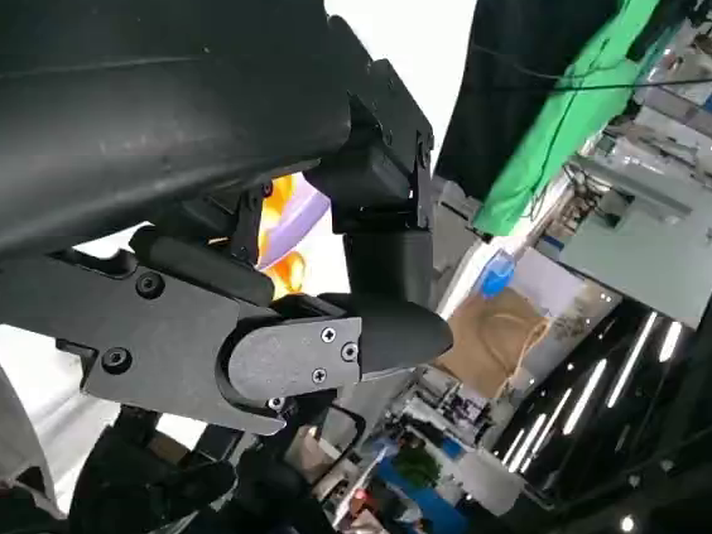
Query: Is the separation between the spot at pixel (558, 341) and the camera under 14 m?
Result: Yes
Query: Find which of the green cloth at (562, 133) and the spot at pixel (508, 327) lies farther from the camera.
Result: spot at pixel (508, 327)
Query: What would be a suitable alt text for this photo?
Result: A dark robotic gripper in close-up, with a cluttered indoor workspace tilted behind it.
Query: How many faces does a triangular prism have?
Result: Five faces
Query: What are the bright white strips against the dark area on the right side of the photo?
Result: They are lights on the ceiling.
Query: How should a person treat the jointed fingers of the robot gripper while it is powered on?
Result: Keep hands clear of them
